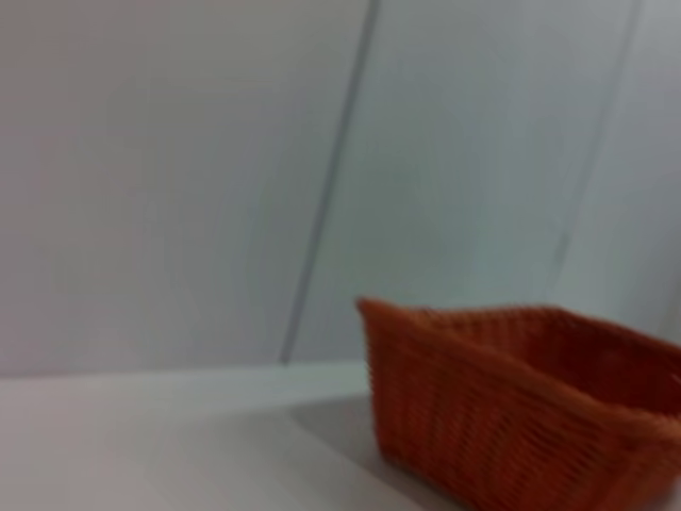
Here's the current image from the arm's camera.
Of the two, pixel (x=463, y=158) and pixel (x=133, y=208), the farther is pixel (x=463, y=158).
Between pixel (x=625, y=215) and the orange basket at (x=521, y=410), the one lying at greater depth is pixel (x=625, y=215).
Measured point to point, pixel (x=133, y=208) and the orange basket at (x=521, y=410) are 0.281 m apart.
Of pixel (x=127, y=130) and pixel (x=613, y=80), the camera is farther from pixel (x=613, y=80).
